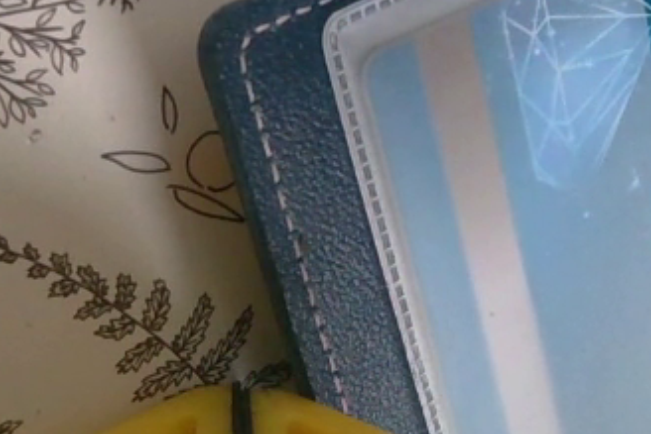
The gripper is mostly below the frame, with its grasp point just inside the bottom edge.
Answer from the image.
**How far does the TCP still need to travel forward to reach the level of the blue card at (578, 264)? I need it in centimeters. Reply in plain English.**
Along the gripper's pointing direction, the blue card at (578, 264) lies ahead of the fingertips by 1.6 centimeters.

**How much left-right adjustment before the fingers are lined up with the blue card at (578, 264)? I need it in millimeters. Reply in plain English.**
The arm's lateral step to align the jaws with the blue card at (578, 264) is 45 millimeters to the right.

